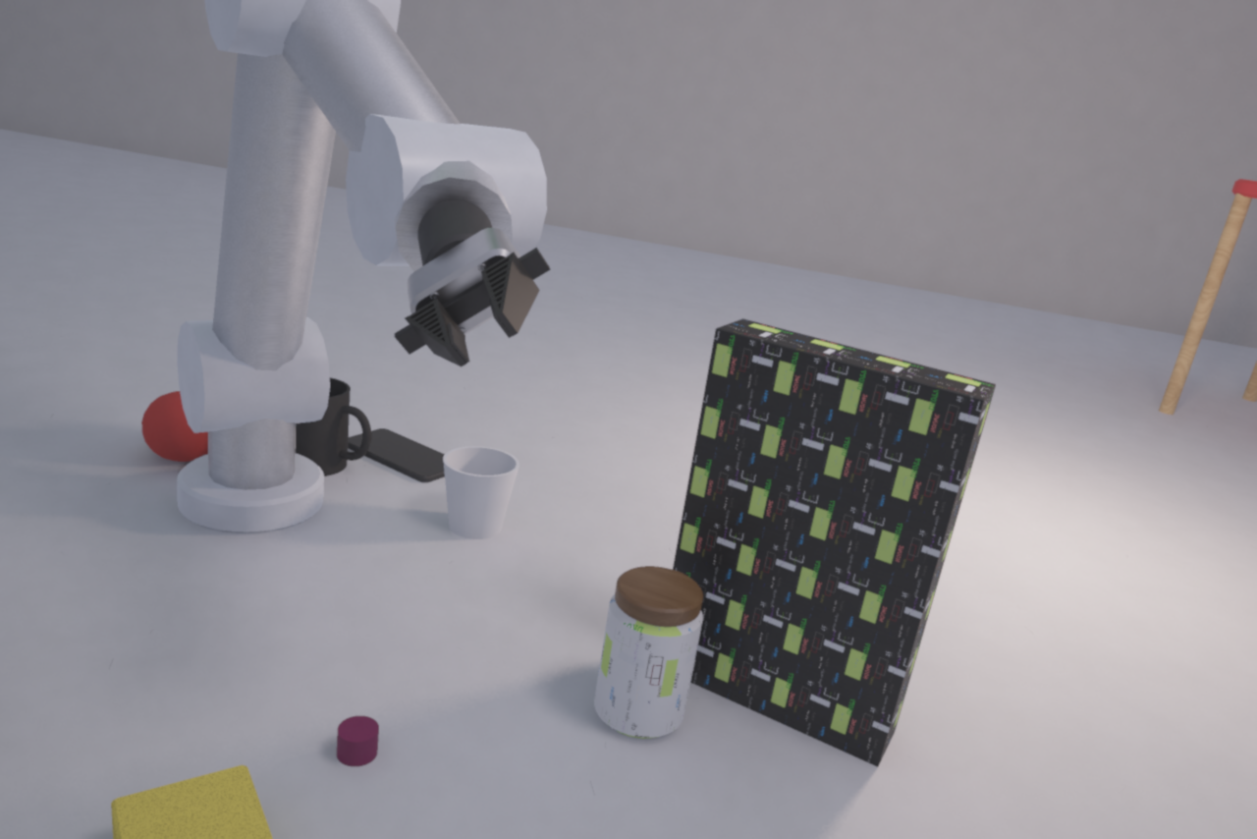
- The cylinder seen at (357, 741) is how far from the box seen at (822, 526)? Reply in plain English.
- My estimate is 359 millimetres.
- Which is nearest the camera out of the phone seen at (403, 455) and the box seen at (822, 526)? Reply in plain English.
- Closer: the box
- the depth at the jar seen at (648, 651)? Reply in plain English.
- Its depth is about 667 millimetres.
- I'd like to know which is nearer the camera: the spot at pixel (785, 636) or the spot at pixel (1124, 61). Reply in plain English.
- The spot at pixel (785, 636), I think.
